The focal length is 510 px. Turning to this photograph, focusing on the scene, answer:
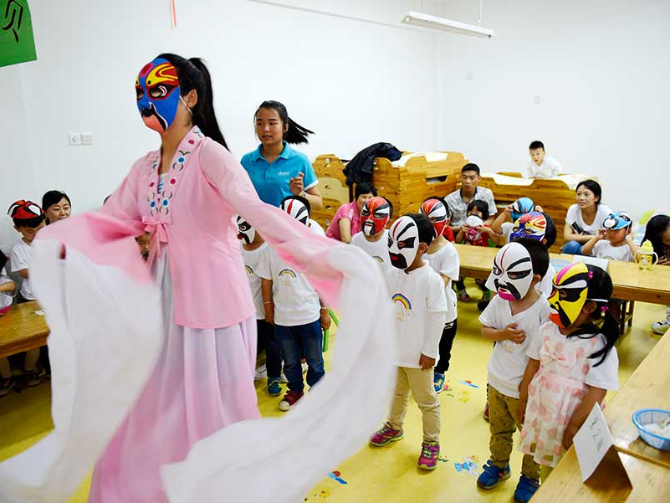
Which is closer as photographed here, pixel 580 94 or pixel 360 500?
pixel 360 500

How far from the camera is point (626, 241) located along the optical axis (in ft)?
13.2

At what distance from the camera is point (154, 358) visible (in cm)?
126

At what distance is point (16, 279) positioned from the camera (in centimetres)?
363

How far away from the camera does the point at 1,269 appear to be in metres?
3.24

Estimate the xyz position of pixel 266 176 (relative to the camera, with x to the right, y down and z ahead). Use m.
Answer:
(-0.43, -0.47, 3.15)

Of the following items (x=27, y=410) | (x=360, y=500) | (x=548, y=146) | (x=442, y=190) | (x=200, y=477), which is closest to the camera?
(x=200, y=477)

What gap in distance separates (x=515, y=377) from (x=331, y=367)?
1.43 metres

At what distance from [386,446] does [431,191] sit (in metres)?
3.90

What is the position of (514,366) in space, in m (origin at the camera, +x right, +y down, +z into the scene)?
(0.75, 0.48, 2.13)

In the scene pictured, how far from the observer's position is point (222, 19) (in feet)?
17.3

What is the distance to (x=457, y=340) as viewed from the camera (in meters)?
3.98

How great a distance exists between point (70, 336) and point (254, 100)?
504 centimetres

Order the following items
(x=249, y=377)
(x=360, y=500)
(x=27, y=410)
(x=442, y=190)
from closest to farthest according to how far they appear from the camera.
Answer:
(x=249, y=377), (x=360, y=500), (x=27, y=410), (x=442, y=190)

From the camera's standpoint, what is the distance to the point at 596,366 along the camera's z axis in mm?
1786

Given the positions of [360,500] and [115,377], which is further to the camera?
[360,500]

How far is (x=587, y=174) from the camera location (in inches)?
285

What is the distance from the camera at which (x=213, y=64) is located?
526 centimetres

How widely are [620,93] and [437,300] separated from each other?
6.18m

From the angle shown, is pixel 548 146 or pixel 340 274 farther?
pixel 548 146

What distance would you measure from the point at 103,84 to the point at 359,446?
14.5 feet

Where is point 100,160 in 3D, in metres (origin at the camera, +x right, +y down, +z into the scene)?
(-2.07, -0.81, 4.47)

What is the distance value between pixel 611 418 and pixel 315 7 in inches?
230
